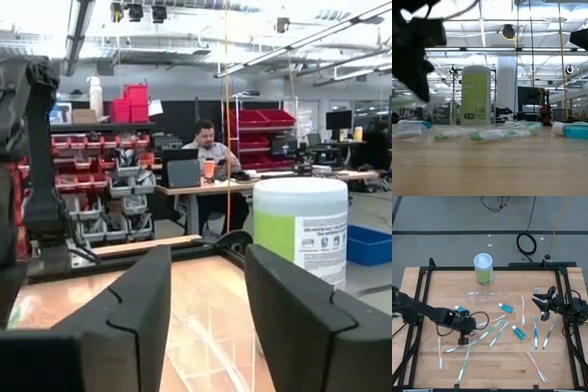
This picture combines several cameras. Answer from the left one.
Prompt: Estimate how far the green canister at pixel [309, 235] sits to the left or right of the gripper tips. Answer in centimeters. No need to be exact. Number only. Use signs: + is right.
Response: 13

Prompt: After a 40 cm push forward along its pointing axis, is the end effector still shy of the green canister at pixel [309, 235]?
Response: No.

